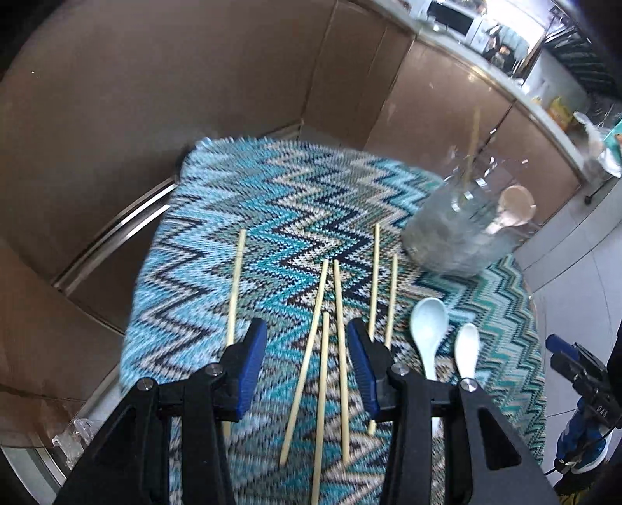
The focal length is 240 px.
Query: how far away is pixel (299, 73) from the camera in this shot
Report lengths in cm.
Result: 34.5
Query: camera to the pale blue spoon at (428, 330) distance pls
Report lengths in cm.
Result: 21.1
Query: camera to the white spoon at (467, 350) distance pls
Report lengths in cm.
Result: 21.0
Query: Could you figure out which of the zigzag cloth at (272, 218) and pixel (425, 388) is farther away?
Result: zigzag cloth at (272, 218)
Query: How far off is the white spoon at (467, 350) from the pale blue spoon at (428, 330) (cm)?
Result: 6.5
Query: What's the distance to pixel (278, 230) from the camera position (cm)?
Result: 24.6
